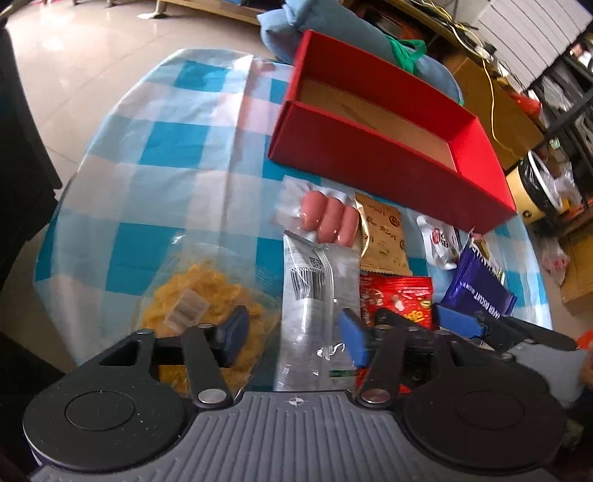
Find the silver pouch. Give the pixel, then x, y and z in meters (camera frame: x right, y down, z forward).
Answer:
[315,297], at (0.010, 0.024, 0.140)

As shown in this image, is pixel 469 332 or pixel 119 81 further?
pixel 119 81

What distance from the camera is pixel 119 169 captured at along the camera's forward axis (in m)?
0.191

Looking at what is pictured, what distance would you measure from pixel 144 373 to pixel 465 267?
27.8 centimetres

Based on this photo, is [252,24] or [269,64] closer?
[269,64]

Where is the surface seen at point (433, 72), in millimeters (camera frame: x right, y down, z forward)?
(249, -322, 379)

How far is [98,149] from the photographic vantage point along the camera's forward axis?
18.7 centimetres

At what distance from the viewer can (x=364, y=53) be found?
0.904ft

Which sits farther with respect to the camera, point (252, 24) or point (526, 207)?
point (252, 24)

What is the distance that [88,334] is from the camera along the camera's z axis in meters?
0.142

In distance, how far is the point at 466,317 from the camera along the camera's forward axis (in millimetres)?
179

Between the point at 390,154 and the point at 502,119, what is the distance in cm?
85.2

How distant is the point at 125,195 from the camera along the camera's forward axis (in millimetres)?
186

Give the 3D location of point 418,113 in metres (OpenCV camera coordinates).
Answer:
(0.178, -0.199, 0.338)

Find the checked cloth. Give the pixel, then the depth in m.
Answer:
[178,148], 0.216 m

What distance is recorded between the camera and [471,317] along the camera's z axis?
176 millimetres

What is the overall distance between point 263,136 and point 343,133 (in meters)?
0.084

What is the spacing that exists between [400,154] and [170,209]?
0.189 metres

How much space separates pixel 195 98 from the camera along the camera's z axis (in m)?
0.241
